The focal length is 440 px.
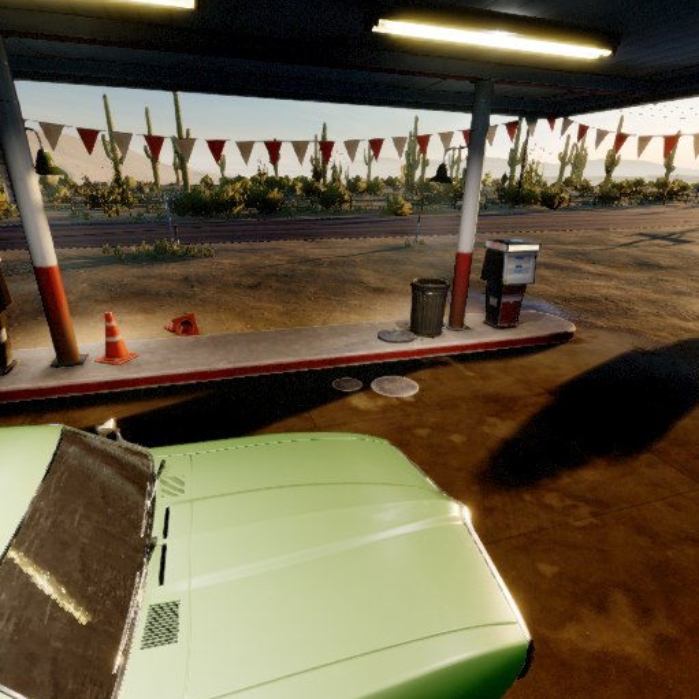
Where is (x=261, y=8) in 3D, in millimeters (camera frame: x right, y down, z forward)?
(-904, -3515, 4669)

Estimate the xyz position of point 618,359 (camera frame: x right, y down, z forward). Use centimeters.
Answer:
(455, 18, 738)

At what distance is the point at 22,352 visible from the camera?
6.61m

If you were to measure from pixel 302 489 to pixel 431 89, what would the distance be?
8.56 metres

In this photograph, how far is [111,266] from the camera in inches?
502

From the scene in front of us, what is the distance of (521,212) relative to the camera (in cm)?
3113

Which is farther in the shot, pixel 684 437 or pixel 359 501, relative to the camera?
pixel 684 437

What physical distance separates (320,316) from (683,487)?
654cm

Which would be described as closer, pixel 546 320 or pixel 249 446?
pixel 249 446

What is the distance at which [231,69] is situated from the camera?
7.31 m

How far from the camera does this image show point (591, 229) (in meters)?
21.1

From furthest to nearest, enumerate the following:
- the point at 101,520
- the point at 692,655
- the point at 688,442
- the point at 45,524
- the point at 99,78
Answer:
the point at 99,78 → the point at 688,442 → the point at 692,655 → the point at 101,520 → the point at 45,524

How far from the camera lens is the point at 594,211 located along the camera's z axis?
32.4 metres

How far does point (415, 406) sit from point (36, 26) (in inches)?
239

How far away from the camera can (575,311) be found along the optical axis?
10.0m

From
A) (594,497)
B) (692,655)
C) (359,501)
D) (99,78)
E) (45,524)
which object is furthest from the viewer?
(99,78)

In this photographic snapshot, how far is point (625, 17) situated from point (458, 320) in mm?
4497

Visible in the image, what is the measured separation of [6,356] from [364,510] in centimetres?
596

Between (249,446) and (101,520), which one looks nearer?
(101,520)

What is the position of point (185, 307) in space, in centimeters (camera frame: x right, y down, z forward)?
(-352, -89, 944)

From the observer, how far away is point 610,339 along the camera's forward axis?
8.27m

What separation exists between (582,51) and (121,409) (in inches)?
272

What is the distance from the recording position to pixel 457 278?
7724mm
